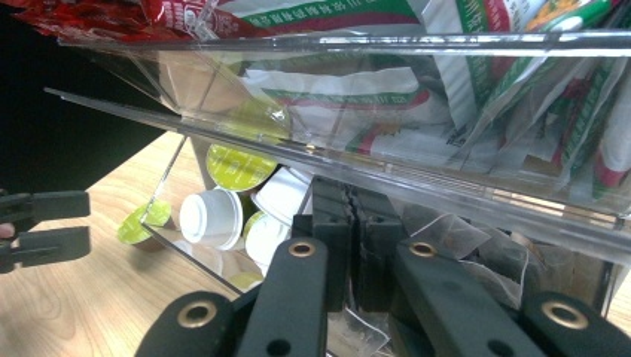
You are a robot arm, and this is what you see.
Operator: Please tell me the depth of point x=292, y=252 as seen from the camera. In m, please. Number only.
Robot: 0.071
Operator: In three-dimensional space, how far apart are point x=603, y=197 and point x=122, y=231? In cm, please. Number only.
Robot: 34.7
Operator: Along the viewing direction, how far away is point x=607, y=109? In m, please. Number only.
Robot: 0.086
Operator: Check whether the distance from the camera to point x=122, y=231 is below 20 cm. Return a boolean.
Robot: False
